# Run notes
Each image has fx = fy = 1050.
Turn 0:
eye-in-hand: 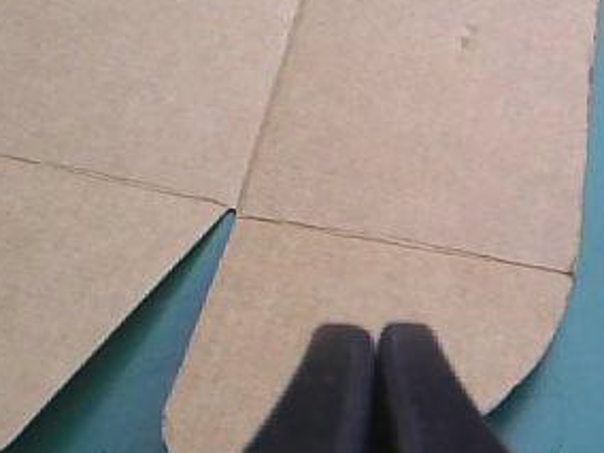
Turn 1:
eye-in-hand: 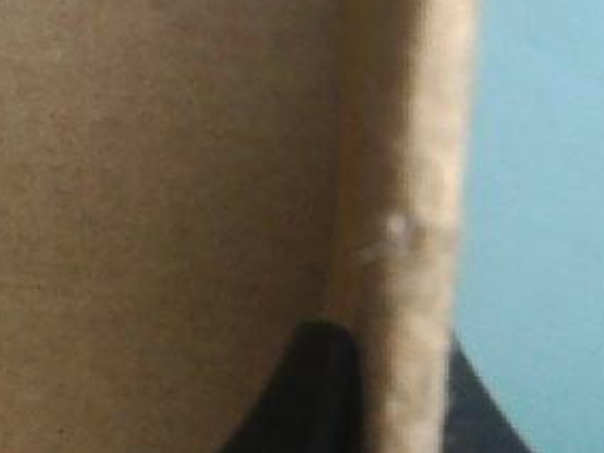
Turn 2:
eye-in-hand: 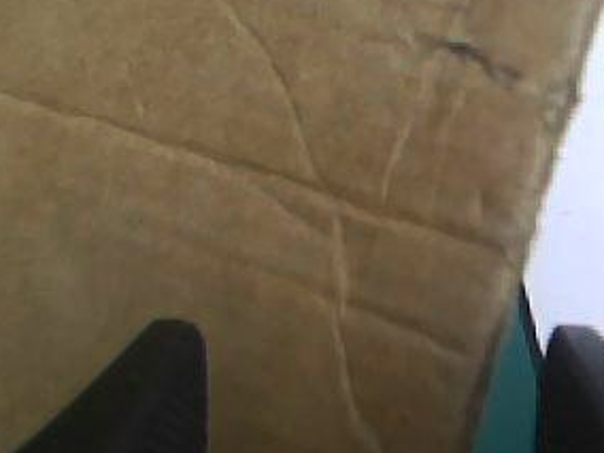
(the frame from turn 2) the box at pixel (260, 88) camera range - 5.1 in
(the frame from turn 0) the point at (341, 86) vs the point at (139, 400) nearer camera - the point at (139, 400)
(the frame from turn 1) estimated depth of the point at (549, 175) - 9.9 in
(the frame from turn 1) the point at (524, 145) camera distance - 9.8 in
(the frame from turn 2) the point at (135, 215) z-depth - 5.4 in
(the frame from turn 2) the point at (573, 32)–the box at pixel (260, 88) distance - 1.5 in
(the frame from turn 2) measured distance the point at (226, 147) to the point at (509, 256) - 1.5 in
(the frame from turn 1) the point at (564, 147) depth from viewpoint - 9.9 in
